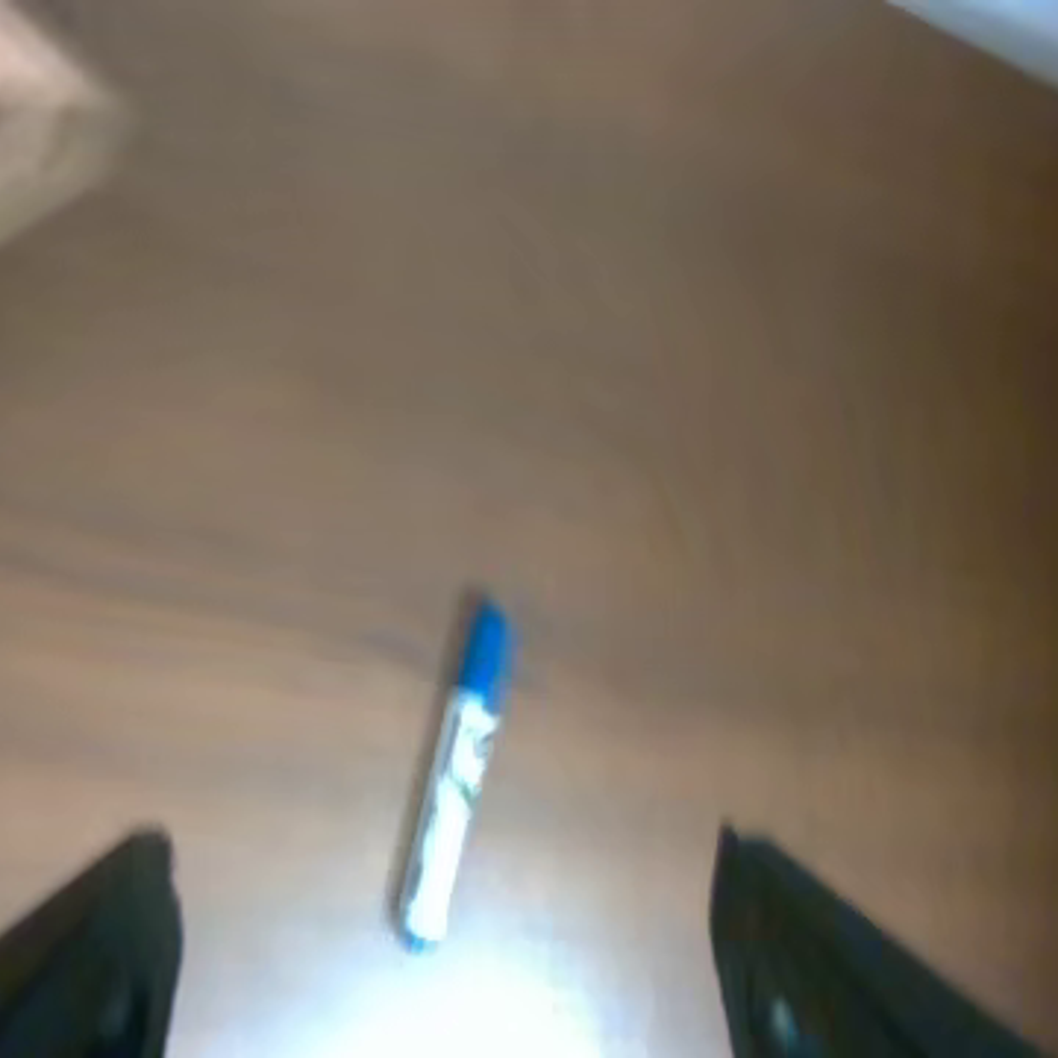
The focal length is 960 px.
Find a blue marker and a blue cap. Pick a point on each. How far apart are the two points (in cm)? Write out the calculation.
Blue marker: at (474, 706), depth ≈ 39.4 cm
Blue cap: at (489, 642), depth ≈ 40.2 cm
Difference in the image plane ≈ 2.7 cm
Depth difference = 40.2 - 39.4 = 0.8 cm
Distance = √(difference in the image plane² + depth difference²) = √(2.7² + 0.8²) = 2.8 cm
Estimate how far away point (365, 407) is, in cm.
40.1
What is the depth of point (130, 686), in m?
0.359
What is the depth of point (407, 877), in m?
0.382
